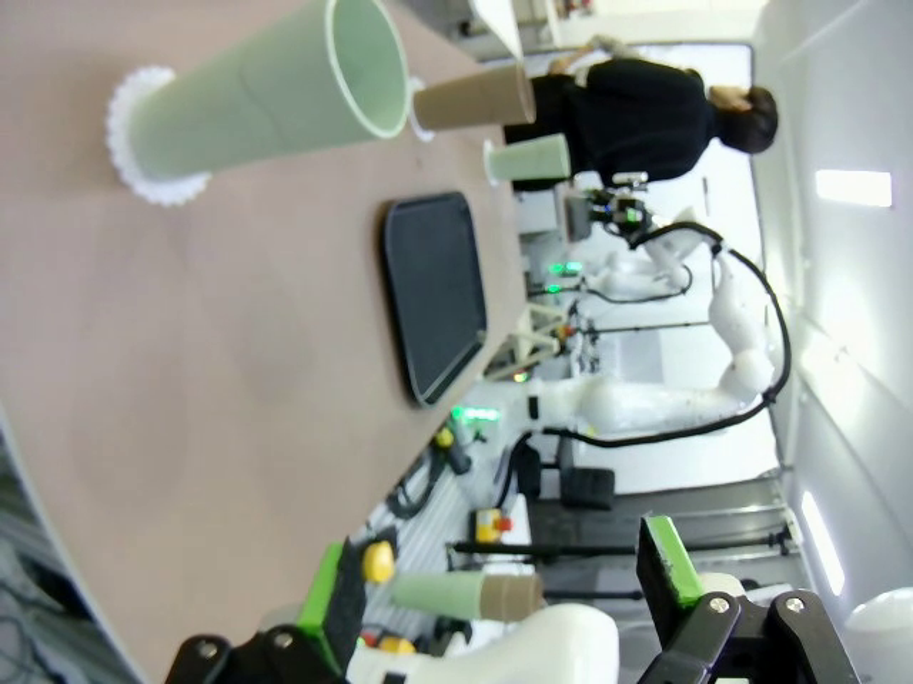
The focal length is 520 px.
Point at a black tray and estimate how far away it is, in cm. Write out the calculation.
Pixel: (435, 291)
Edges: (421, 199), (450, 383)
Size in the image = √((450 - 421)² + (383 - 199)²) = 186 px
Real size ≈ 26.0 cm
Depth = focal length · real size / size in the image = 520 · 26.0 / 186 = 72.7 cm
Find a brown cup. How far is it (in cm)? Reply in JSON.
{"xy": [492, 96], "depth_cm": 64.6}
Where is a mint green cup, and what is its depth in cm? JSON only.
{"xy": [318, 81], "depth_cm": 20.0}
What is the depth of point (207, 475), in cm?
33.5
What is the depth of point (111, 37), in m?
0.248
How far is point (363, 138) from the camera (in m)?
0.233
